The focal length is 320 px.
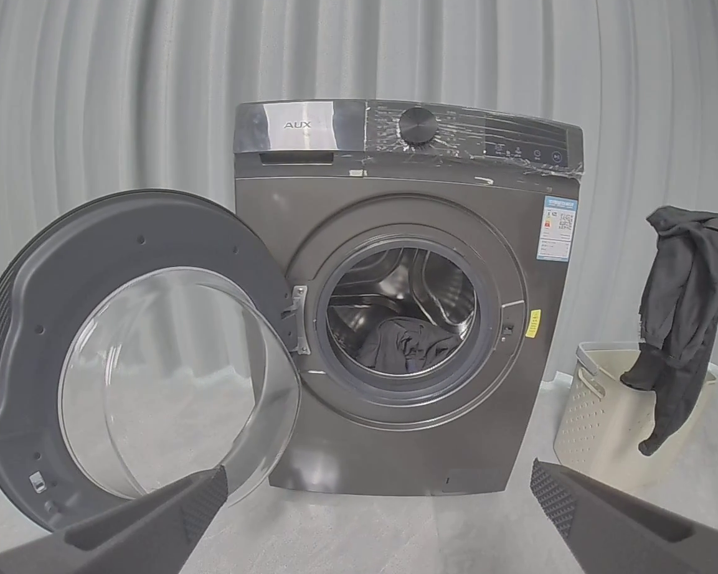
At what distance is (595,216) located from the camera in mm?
1035

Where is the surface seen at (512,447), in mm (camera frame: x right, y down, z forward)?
(346, 361, 632)

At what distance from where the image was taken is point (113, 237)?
0.875 feet

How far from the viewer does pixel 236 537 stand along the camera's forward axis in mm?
567

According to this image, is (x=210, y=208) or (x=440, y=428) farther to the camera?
(x=440, y=428)

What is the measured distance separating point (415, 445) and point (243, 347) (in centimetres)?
42.9

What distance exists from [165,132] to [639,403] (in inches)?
61.29

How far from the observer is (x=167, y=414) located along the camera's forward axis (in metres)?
0.345

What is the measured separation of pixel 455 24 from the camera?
862 mm

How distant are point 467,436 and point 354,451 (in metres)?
0.246

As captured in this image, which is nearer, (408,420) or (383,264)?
(408,420)

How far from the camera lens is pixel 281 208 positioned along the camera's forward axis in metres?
0.521

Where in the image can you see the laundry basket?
(600, 398)

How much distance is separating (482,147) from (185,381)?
1.778ft

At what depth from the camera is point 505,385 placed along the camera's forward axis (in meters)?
0.587

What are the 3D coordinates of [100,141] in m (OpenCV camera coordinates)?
(-0.938, -0.539, 0.941)

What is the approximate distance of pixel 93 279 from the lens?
0.831 feet

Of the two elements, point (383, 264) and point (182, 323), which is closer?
point (182, 323)
